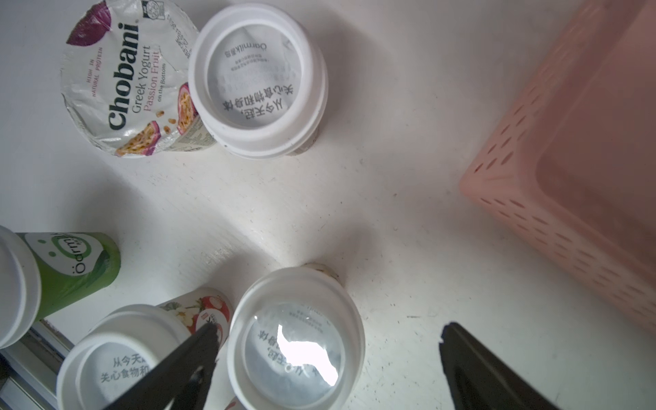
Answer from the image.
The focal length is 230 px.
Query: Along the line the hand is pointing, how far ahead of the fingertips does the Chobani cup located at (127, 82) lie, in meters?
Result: About 0.096 m.
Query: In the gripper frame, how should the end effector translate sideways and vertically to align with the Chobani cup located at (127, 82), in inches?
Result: The gripper should go 5.0 in to the left and 3.4 in up.
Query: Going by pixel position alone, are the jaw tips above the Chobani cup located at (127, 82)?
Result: No.
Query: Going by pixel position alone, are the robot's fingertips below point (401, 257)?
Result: Yes.
